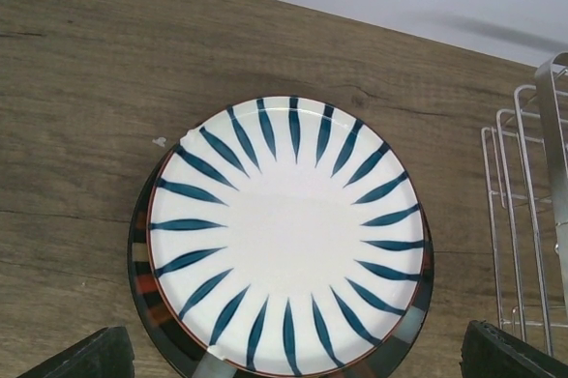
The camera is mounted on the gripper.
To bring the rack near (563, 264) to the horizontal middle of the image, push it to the left.
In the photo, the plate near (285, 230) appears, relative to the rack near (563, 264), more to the left.
